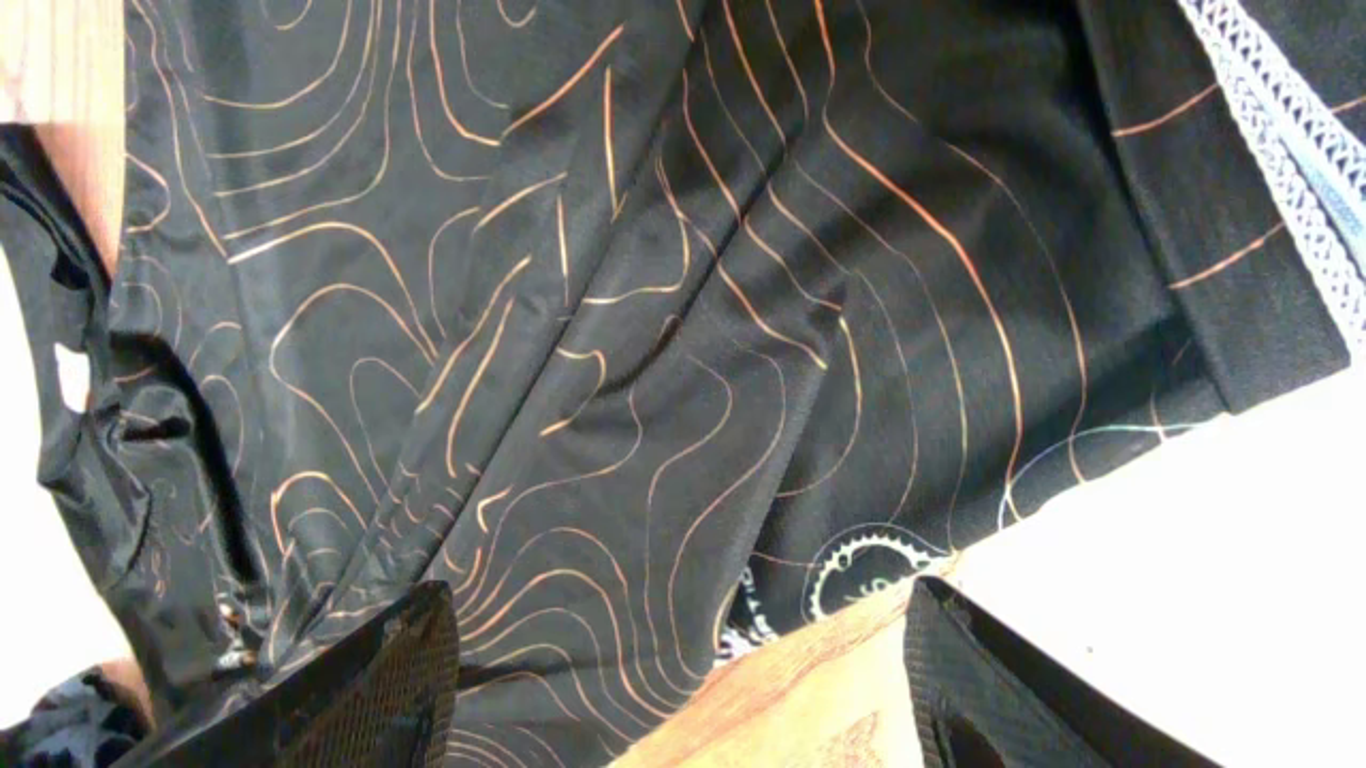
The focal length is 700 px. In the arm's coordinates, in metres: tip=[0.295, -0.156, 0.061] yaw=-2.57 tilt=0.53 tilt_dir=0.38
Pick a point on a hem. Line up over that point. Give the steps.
Hem: at (1271, 169)
Spot straight below the gripper: (843, 441)
Error right in the picture: about 0.061 m
Error up in the picture: about 0.060 m
Picture right, in the arm's axes = (cos(yaw), sin(yaw)) = (cos(-2.57), sin(-2.57)) = (-0.841, -0.541)
Picture up, in the arm's axes = (-sin(yaw), cos(yaw)) = (0.541, -0.841)
Move = error right * picture right + error up * picture up = 0.061 * (-0.841, -0.541) + 0.060 * (0.541, -0.841) = (-0.019, -0.083) m
Target = tip + move = (0.295, -0.156) + (-0.019, -0.083) = (0.276, -0.239) m
Distance to move = sqrt((-0.019)^2 + (-0.083)^2) = 0.085 m
Lined up before moving (within 0.02 m)? 0.085 >= 0.02, so no
